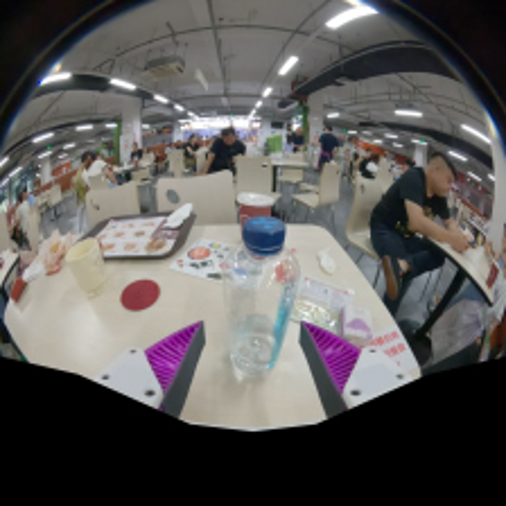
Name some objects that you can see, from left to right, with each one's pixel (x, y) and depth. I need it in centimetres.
1. beige chair: [98, 181]; 161.3 cm
2. beige chair: [123, 199]; 77.3 cm
3. red round coaster: [143, 294]; 34.3 cm
4. brown serving tray: [184, 231]; 51.9 cm
5. beige chair: [211, 197]; 82.6 cm
6. red paper bucket: [251, 206]; 44.1 cm
7. white plastic lid: [254, 199]; 46.1 cm
8. beige chair: [254, 175]; 169.4 cm
9. clear plastic bottle: [260, 276]; 13.3 cm
10. beige chair: [328, 193]; 177.6 cm
11. beige chair: [367, 193]; 118.2 cm

